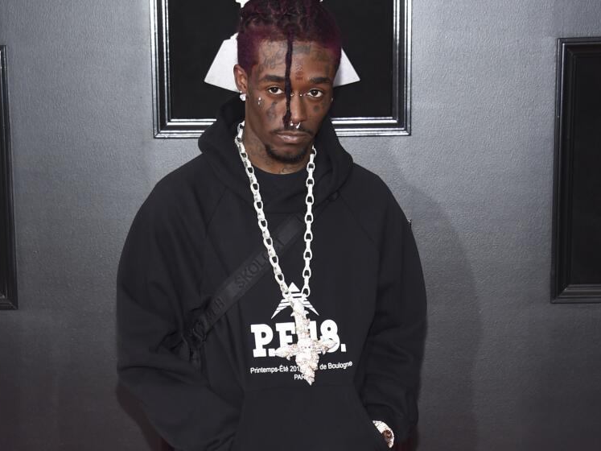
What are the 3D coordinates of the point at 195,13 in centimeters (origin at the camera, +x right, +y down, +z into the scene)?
(-33, -66, 231)

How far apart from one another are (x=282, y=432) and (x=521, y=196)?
1366 mm

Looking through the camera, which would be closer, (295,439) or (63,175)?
(295,439)

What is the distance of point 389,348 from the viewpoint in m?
1.62

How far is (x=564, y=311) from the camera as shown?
8.18 ft

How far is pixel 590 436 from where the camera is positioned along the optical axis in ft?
8.34

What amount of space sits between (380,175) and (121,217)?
2.80 feet

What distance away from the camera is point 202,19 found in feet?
7.58

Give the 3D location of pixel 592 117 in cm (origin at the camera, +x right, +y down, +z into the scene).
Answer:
(95, -35, 242)

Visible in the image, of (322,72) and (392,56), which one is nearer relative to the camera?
(322,72)

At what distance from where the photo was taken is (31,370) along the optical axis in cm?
244

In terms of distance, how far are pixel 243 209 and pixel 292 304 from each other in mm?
218

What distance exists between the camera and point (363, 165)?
7.89ft

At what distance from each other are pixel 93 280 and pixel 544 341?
4.94 ft

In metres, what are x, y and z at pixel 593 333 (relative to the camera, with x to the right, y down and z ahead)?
(0.99, 0.36, 2.51)

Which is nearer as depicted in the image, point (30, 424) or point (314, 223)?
point (314, 223)

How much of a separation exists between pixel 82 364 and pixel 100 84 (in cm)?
91

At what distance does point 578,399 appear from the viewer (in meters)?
2.53

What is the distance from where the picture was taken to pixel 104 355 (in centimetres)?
243

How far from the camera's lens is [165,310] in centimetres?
147

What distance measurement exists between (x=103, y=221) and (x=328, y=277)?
3.71ft
